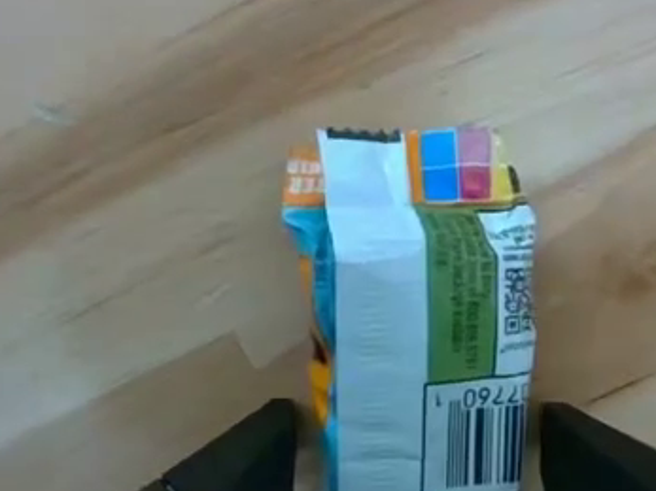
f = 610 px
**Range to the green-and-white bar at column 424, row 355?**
0.087 meters

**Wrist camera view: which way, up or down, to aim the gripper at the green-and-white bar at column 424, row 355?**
Up

